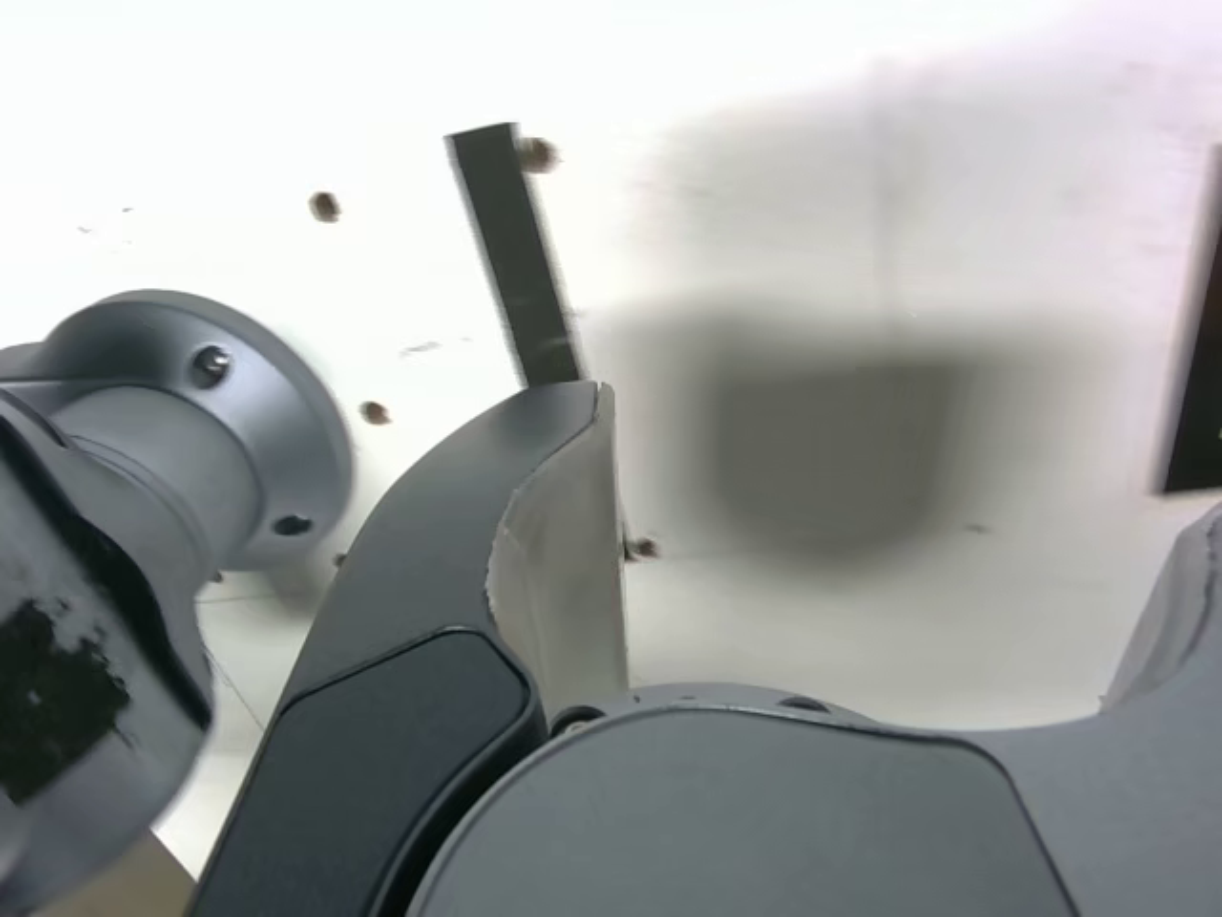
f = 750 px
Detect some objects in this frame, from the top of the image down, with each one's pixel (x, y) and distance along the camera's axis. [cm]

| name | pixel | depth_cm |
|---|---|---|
| black rectangular object | [485, 159] | 20.0 |
| black rectangular object | [1196, 453] | 22.5 |

